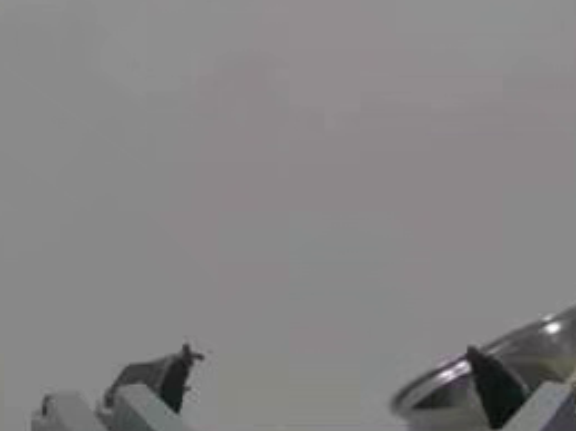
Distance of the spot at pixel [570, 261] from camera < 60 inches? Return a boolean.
true
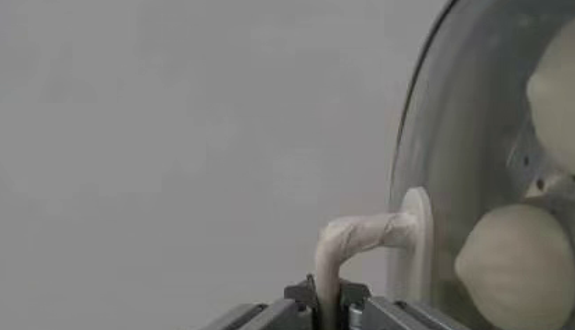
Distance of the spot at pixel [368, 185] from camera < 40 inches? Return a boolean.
true
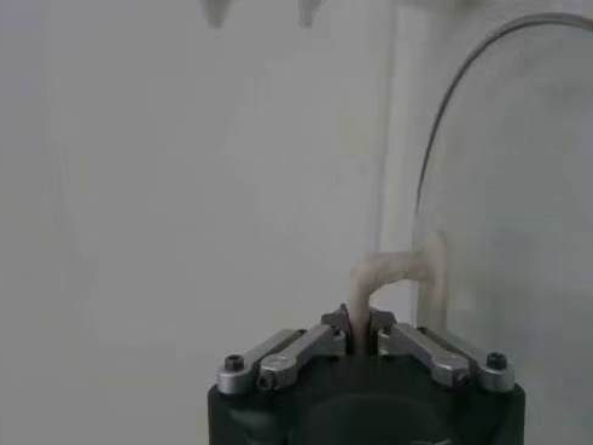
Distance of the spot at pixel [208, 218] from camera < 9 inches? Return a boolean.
false
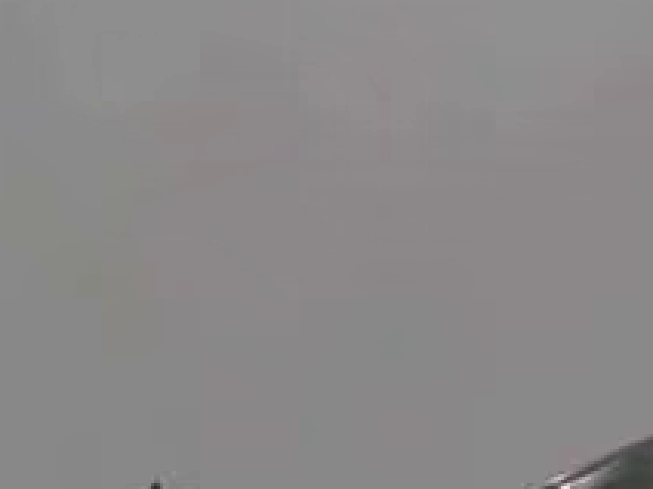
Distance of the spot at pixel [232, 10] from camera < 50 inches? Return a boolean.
true
